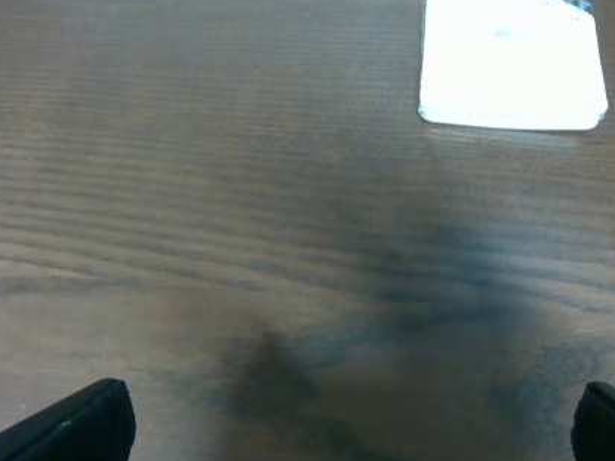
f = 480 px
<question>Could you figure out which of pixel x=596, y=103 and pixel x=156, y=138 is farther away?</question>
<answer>pixel x=156, y=138</answer>
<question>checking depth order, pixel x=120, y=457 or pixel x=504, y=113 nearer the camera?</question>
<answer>pixel x=120, y=457</answer>
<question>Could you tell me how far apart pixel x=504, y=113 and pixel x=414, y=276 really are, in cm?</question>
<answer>8.5 cm</answer>
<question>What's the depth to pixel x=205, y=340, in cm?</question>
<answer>18.6 cm</answer>
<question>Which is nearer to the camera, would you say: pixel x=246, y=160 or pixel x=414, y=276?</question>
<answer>pixel x=414, y=276</answer>
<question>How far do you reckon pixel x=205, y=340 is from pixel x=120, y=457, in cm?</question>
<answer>9.2 cm</answer>
